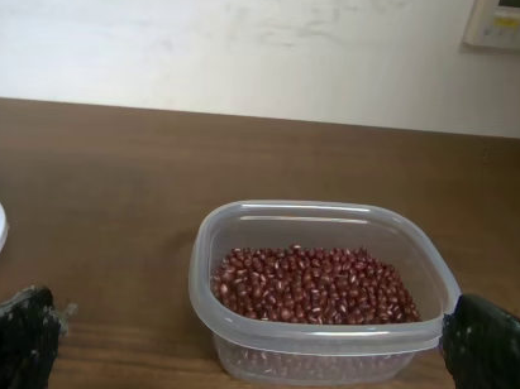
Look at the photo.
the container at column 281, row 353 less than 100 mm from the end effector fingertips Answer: no
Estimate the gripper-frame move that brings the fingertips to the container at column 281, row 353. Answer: right by 13 mm, down by 123 mm, forward by 93 mm
